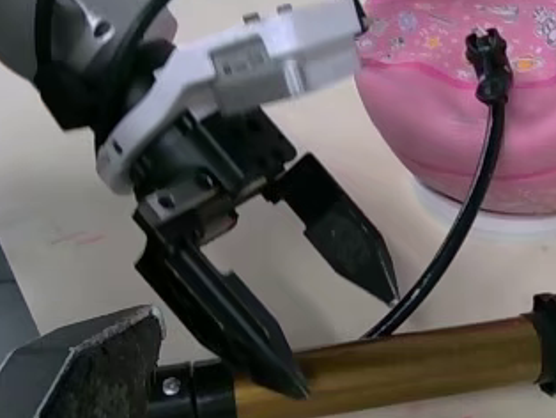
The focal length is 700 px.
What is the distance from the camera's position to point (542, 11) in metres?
0.347

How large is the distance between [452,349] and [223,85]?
0.454 ft

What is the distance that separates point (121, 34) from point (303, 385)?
0.479 ft

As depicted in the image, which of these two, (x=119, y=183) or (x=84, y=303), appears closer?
(x=119, y=183)

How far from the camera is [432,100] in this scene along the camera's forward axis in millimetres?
356

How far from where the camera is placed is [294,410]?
0.273 metres

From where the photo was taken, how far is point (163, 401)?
0.270 m

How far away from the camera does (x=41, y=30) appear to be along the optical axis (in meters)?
0.260

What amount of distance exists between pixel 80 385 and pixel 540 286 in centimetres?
30.4

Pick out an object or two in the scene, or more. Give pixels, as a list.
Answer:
- needle fitting (486,48)

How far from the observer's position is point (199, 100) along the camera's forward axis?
24.0 cm

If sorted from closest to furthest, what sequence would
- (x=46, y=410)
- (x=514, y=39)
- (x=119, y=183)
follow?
(x=46, y=410) → (x=119, y=183) → (x=514, y=39)

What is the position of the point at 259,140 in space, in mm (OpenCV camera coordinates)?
(-7, -25, 266)

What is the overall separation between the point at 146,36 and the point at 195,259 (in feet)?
0.270

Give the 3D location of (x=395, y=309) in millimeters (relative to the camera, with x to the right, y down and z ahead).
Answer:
(51, 44, 298)

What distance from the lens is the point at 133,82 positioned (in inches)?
10.30

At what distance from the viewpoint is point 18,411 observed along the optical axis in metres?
0.065

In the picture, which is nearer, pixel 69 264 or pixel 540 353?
pixel 540 353
